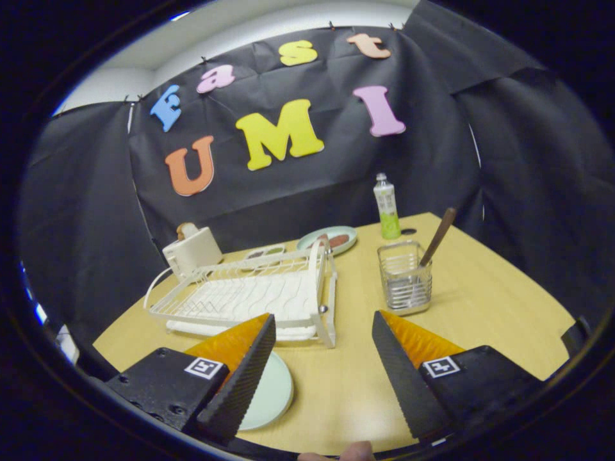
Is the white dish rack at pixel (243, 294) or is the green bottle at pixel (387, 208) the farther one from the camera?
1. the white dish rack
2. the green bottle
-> 2
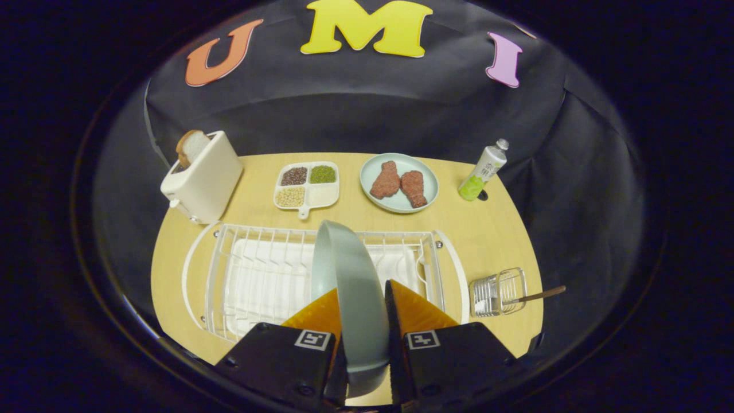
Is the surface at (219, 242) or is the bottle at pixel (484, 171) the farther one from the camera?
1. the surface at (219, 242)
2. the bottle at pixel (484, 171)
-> 2
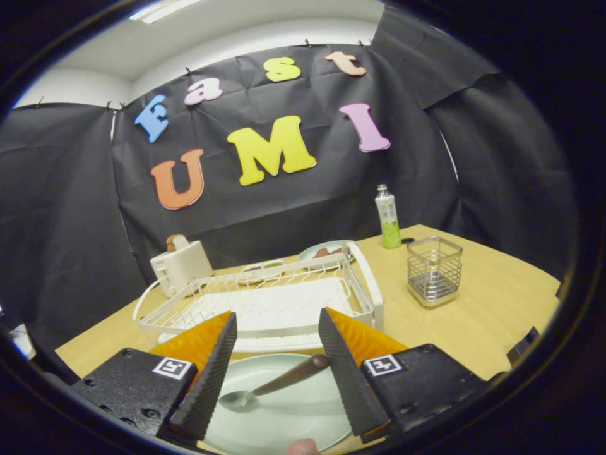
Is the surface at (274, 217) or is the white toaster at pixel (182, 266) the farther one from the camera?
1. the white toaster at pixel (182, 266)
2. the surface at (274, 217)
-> 2
